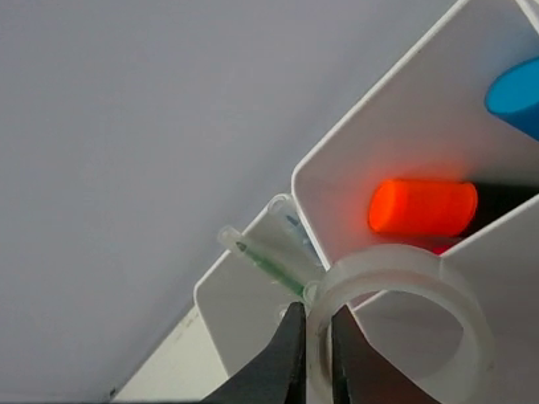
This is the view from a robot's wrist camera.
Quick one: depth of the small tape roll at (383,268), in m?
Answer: approximately 0.147 metres
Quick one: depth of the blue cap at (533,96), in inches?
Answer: approximately 5.5 inches
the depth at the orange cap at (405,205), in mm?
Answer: approximately 181 millimetres
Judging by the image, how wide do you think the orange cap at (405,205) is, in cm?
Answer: approximately 1.9 centimetres
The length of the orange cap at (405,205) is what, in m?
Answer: approximately 0.038 metres
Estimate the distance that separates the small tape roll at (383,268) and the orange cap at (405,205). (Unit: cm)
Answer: approximately 4.1 centimetres
